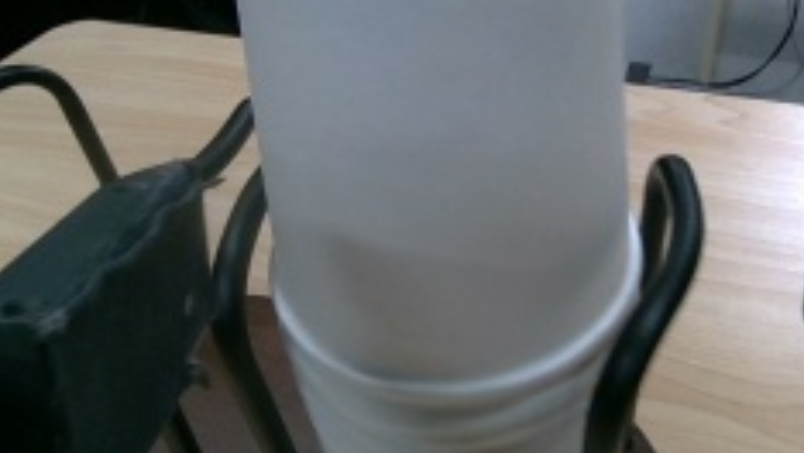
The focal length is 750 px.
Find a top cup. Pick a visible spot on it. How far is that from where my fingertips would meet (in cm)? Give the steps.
Where the fingertips would meet: pixel (506, 200), depth ≈ 11.2 cm
Top cup: pixel (431, 70), depth ≈ 10.0 cm
Forward = object depth - fingertip depth = 10.0 - 11.2 = -1.2 cm
Right of the fingertips ≈ -1.1 cm
Down from the fingertips ≈ -1.8 cm
Straight-line distance = sqrt(forward^2 + right^2 + down^2) = sqrt((-1.2)^2 + (-1.1)^2 + (-1.8)^2) = 2.4 cm
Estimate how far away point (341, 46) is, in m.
0.10
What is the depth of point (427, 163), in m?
0.11
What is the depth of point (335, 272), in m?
0.12
